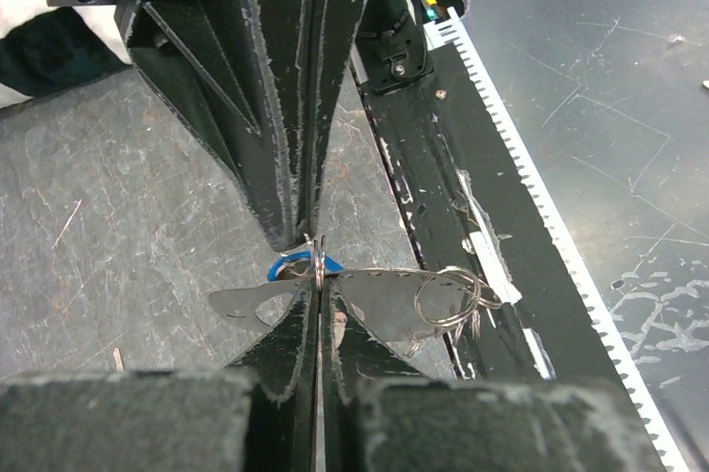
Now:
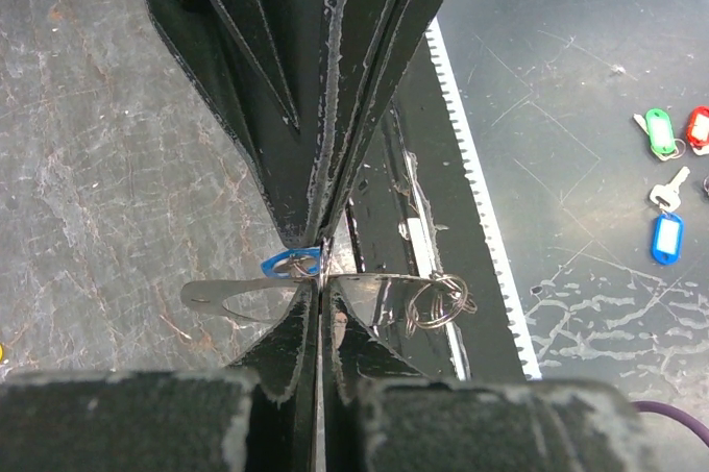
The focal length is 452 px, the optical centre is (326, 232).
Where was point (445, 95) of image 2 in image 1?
[489, 108]
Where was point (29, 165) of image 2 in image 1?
[142, 242]
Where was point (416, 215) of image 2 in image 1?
[477, 228]
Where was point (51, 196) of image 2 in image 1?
[161, 265]
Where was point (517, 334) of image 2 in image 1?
[604, 333]
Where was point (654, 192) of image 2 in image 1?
out of view
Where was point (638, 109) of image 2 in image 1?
[708, 75]
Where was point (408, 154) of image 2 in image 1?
[460, 172]
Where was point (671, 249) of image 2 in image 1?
out of view
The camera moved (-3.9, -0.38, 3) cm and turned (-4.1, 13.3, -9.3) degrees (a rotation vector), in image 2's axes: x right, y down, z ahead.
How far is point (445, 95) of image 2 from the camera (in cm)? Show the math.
In image 1: (489, 108)
Lens distortion: small
Corrected for the turn = (489, 108) rotated by (4.1, -13.3, 9.3) degrees = (400, 100)
Shift in x = 400 − 445 = -45 px
Pixels from centre = 400 − 326 = 74 px
Depth = (focal length × move right − pixels from centre × move ahead) / shift = (452 × (-3.9) − 74 × 3) / (-45) = (-1762.8 − 222) / (-45) = -1984.8 / (-45) = 44.1 cm
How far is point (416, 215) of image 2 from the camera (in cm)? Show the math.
In image 1: (477, 228)
Lens distortion: small
Corrected for the turn = (477, 228) rotated by (4.1, -13.3, 9.3) degrees = (369, 212)
Shift in x = 369 − 416 = -47 px
Pixels from centre = 369 − 326 = 43 px
Depth = (focal length × move right − pixels from centre × move ahead) / shift = (452 × (-3.9) − 43 × 3) / (-47) = (-1762.8 − 129) / (-47) = -1891.8 / (-47) = 40.3 cm
